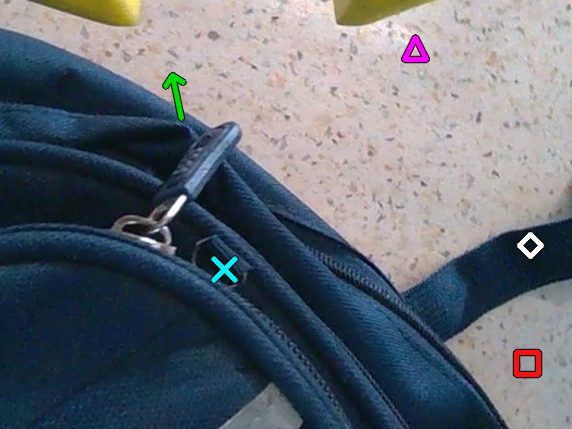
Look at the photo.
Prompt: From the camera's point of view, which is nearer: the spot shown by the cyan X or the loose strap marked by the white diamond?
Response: the spot shown by the cyan X

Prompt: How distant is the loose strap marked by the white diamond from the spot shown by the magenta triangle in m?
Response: approx. 0.084 m

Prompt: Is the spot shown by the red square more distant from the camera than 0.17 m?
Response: yes

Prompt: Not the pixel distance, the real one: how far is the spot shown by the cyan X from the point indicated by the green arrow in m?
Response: approx. 0.093 m

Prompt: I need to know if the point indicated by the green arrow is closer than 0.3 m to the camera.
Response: yes

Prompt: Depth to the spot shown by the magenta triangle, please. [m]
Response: approx. 0.220 m

